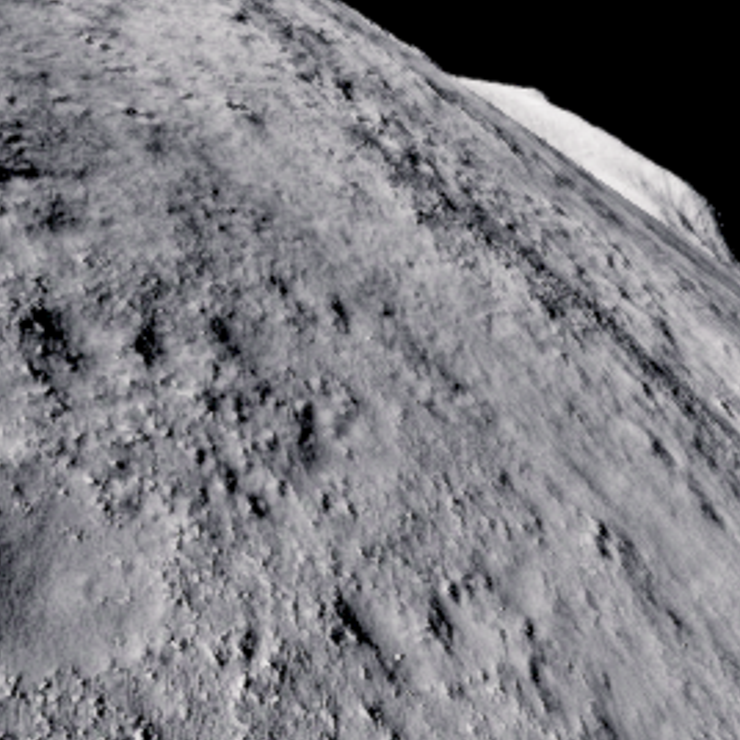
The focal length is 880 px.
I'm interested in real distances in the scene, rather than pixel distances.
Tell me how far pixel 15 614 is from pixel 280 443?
11.7ft

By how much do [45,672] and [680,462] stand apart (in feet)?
41.5

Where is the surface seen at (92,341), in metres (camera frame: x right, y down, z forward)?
(-2.65, -0.39, 9.61)

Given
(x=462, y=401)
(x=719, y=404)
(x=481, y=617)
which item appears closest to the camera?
(x=481, y=617)

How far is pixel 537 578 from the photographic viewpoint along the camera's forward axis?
10.5 m

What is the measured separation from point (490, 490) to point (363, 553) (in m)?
2.88

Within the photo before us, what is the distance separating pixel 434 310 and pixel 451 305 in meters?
0.88

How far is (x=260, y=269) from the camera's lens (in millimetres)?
13233

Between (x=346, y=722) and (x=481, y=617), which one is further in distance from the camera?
(x=481, y=617)

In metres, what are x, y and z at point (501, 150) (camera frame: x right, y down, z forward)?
(6.82, -11.37, 44.37)

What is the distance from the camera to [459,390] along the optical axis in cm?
1364

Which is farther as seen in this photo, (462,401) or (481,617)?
(462,401)

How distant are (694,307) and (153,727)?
31995mm

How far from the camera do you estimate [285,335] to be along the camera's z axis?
1197cm

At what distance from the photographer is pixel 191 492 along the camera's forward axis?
339 inches

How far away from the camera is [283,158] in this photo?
18471mm

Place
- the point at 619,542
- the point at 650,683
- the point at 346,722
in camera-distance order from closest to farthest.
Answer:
the point at 346,722
the point at 650,683
the point at 619,542

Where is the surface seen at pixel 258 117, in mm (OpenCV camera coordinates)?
(-2456, -5759, 20092)

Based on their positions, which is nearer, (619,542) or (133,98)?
(619,542)

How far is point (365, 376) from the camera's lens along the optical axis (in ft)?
40.3

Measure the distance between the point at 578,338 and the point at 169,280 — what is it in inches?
432

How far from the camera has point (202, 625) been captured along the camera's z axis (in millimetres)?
7512

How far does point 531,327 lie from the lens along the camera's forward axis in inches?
726
